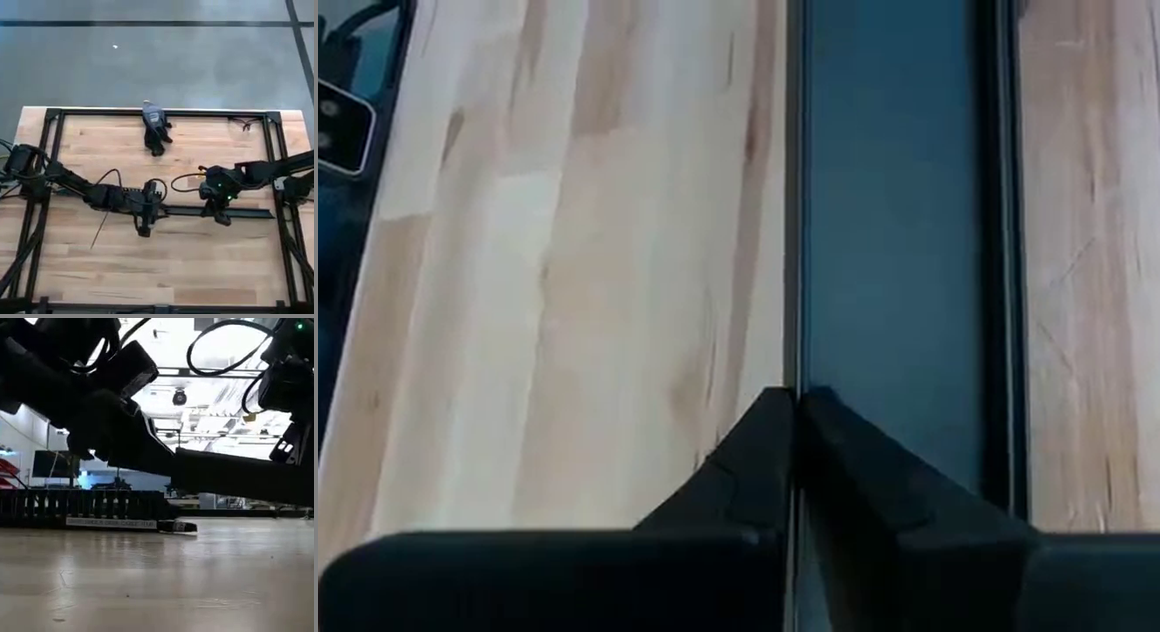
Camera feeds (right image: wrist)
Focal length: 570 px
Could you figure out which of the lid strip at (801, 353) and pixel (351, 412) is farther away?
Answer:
Pixel (351, 412).
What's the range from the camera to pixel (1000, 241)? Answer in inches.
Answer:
5.0 inches.
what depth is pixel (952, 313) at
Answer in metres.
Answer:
0.120 metres.
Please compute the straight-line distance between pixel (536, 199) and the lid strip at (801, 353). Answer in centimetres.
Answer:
19.0 centimetres.
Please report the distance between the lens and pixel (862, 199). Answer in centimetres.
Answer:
11.5 centimetres.
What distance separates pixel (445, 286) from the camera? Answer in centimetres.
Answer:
26.8 centimetres.
